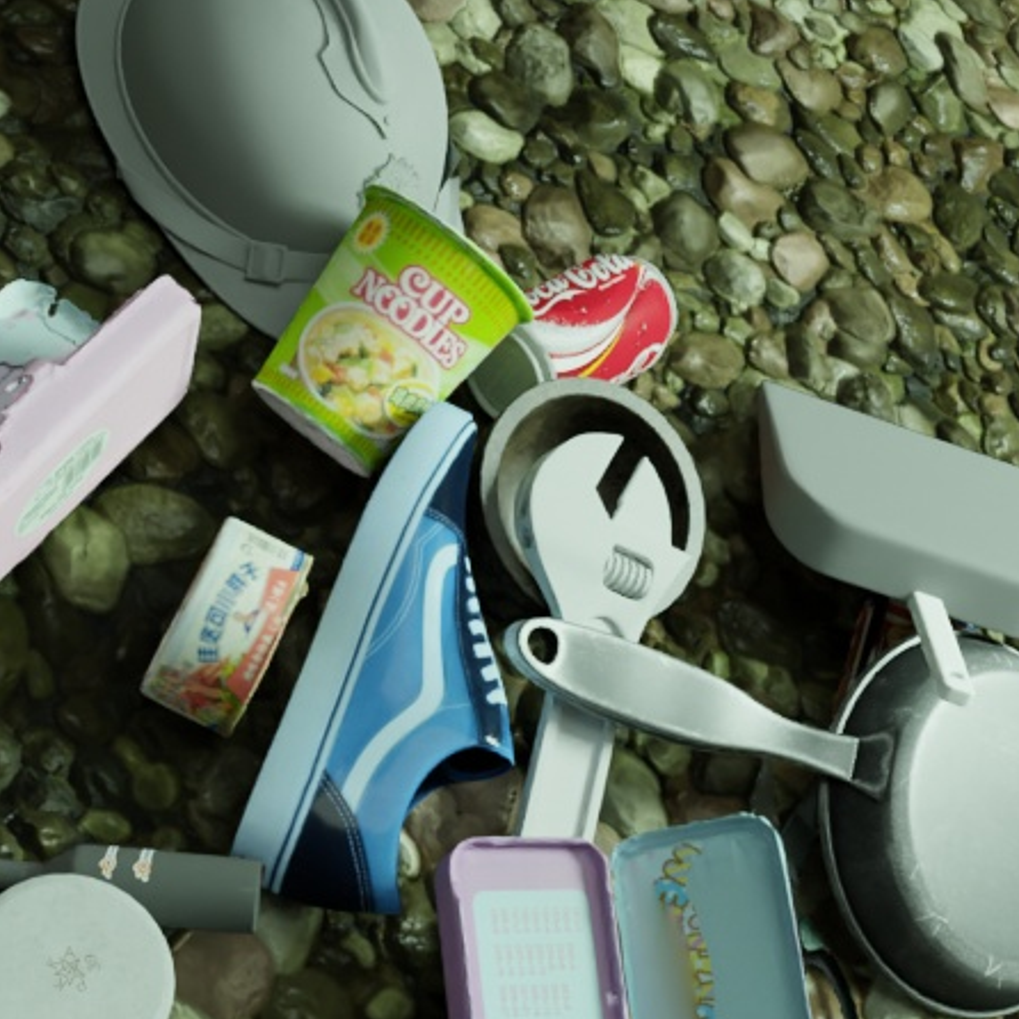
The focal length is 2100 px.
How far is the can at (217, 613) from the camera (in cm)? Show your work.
Edge pixels: (274, 536), (182, 716)
True size ~ 8.6 cm
Size in the image = sqrt((274 - 182)**2 + (716 - 536)**2) = 202 px
Distance from the camera = focal length * true size / size in the image = 2100 * 8.6 / 202 = 89.4 cm
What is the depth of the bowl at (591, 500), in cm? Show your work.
Edge pixels: (594, 380), (595, 626)
True size ~ 11.8 cm
Size in the image = sqrt((595 - 594)**2 + (626 - 380)**2) = 246 px
Distance from the camera = focal length * true size / size in the image = 2100 * 11.8 / 246 = 100.7 cm
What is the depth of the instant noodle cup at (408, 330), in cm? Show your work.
Edge pixels: (466, 237), (313, 445)
True size ~ 11.9 cm
Size in the image = sqrt((466 - 313)**2 + (445 - 237)**2) = 258 px
Distance from the camera = focal length * true size / size in the image = 2100 * 11.9 / 258 = 96.9 cm
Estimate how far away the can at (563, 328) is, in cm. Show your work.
Edge pixels: (476, 400), (669, 283)
True size ~ 11.3 cm
Size in the image = sqrt((669 - 476)**2 + (400 - 283)**2) = 226 px
Distance from the camera = focal length * true size / size in the image = 2100 * 11.3 / 226 = 105.0 cm
